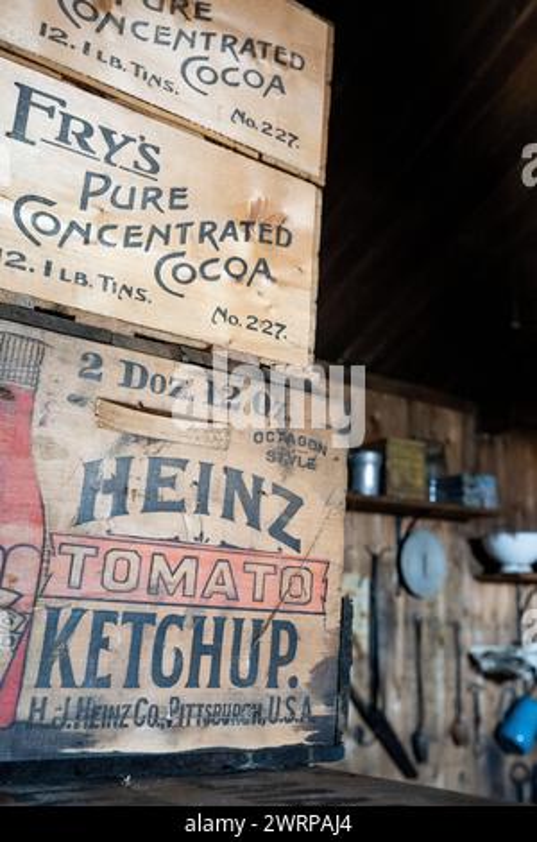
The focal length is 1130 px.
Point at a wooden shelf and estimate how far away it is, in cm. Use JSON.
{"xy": [416, 507], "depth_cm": 390.4}
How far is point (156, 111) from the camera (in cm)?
225.1
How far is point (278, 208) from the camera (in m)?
2.311
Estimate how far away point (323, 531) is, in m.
2.258
